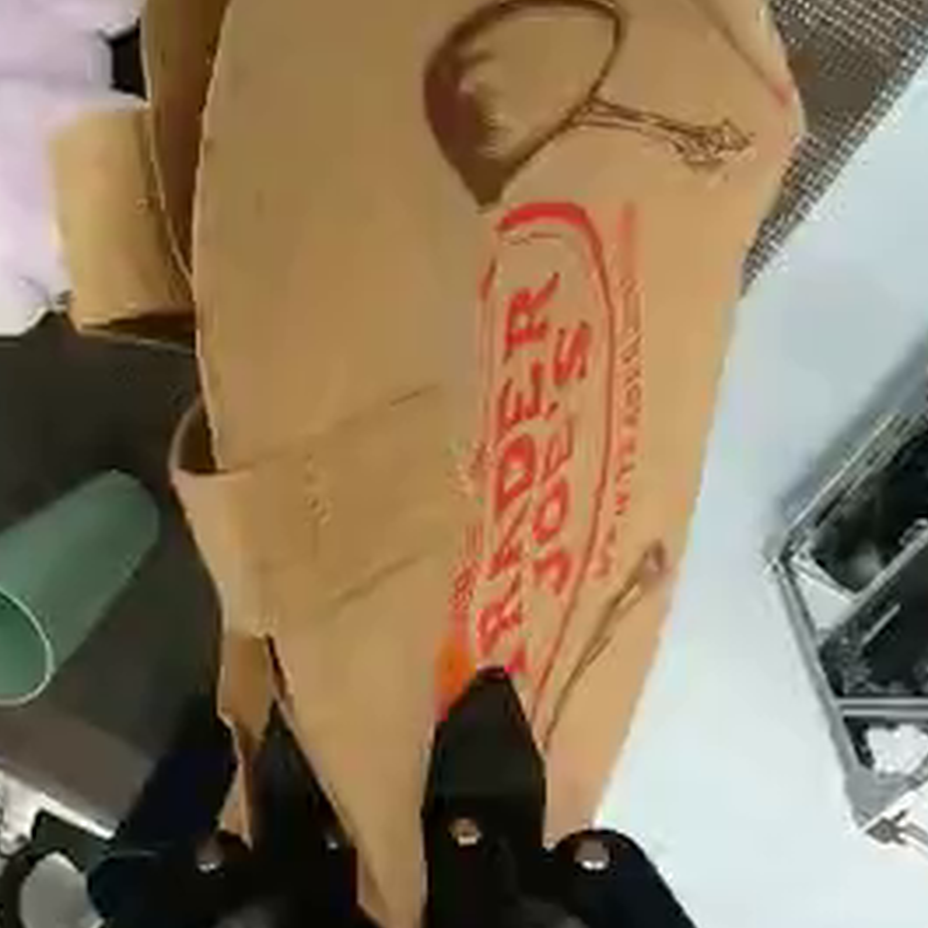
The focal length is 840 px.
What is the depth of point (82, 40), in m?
0.41
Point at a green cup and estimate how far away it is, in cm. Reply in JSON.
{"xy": [89, 537], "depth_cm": 53.8}
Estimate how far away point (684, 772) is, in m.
1.44
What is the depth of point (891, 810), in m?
0.70
